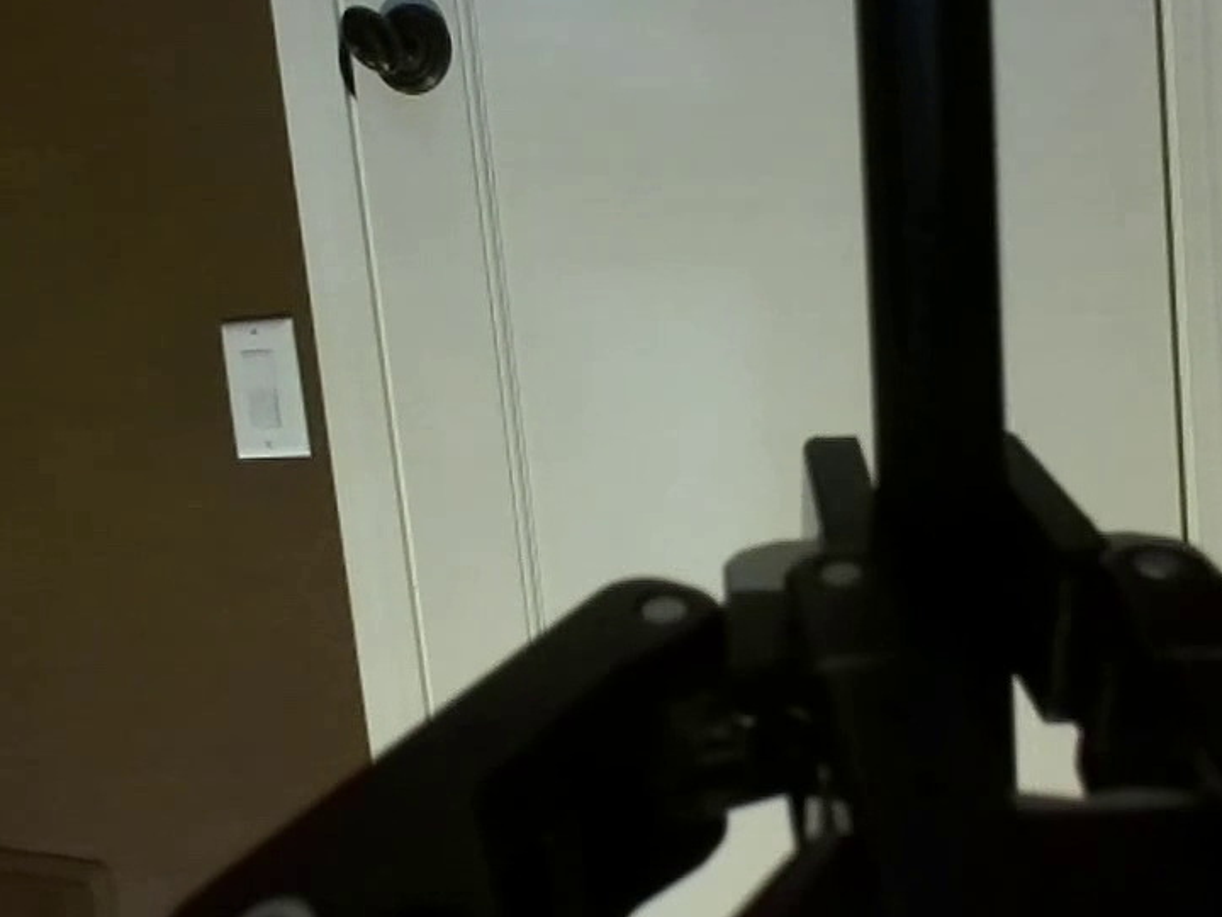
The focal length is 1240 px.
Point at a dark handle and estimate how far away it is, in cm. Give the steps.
Pixel: (399, 45)
Edge pixels: (347, 54), (450, 44)
Apparent size = sqrt((450 - 347)^2 + (54 - 44)^2) = 103 px
True size ≈ 7.8 cm
Distance from the camera = focal length * true size / apparent size = 1240 * 7.8 / 103 = 93.9 cm
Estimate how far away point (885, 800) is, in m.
0.087
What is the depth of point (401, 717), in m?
1.037
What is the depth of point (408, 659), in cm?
102.7
